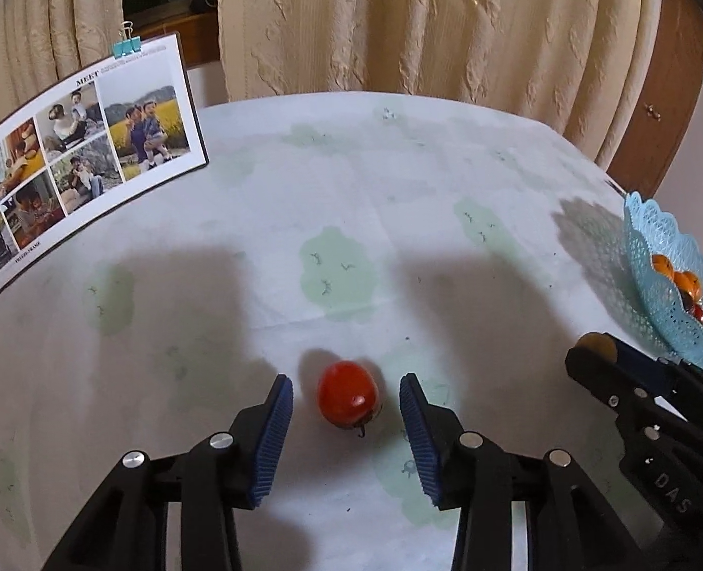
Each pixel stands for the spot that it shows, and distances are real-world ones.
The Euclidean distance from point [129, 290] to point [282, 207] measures 12 cm.
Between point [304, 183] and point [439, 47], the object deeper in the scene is point [439, 47].
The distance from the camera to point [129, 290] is 16 cm.
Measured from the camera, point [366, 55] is 51 cm away.
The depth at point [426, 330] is 16 cm.
